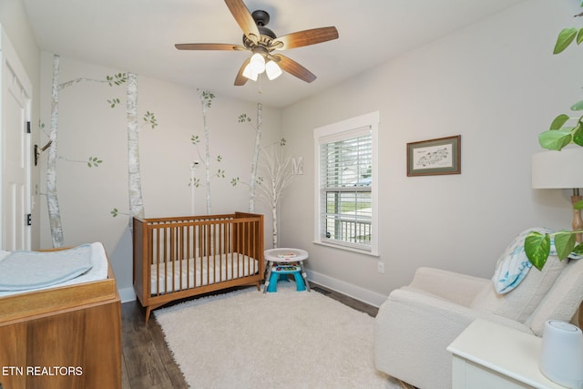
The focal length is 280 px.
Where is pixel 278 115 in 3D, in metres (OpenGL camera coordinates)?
(-0.20, 1.19, -4.14)

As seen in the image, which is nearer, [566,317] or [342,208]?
[566,317]

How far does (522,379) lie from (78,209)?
11.1 ft

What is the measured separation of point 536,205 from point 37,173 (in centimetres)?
388

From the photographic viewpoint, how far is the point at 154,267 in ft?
9.39

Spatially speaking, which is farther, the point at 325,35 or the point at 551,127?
the point at 325,35

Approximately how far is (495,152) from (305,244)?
2338 mm

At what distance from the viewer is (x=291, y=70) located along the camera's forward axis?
2.23 meters

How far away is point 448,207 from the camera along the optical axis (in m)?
2.27

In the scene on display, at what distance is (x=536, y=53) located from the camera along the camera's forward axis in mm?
1813

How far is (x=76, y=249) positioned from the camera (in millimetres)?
1341

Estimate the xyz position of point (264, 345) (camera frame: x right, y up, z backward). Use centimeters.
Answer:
(-20, -111, -203)

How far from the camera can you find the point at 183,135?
3307 mm

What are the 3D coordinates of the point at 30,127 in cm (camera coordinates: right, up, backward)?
(-197, 51, -209)

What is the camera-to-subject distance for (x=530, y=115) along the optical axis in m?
1.84

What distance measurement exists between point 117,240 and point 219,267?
113 centimetres

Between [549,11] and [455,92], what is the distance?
2.17 feet

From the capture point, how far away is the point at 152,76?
9.92 ft

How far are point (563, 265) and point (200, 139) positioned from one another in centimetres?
336

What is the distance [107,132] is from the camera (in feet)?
9.37

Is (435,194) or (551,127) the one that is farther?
(435,194)

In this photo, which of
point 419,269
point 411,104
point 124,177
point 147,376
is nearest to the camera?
point 147,376

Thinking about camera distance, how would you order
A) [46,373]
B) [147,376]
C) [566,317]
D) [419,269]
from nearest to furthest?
[46,373]
[566,317]
[147,376]
[419,269]
